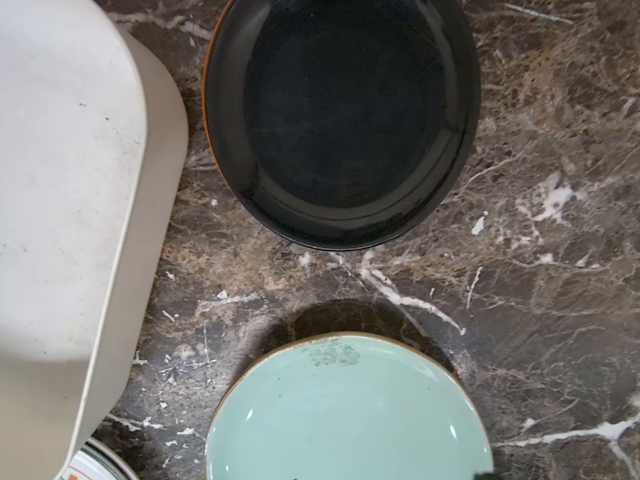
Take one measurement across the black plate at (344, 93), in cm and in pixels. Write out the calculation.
Actual span ≈ 15.2 cm
Opposite edges: (204, 118), (479, 66)
Span in pixels = sqrt((479 - 204)^2 + (118 - 66)^2) = 280 px
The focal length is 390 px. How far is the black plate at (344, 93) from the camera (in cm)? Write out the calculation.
Distance = focal length * actual span / span in pixels = 390 * 15.2 / 280 = 21.2 cm
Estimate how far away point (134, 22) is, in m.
0.231
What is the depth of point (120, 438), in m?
0.301
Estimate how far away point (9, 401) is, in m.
0.290
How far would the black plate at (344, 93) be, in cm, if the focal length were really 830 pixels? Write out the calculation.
Distance = focal length * actual span / span in pixels = 830 * 15.2 / 280 = 45.1 cm
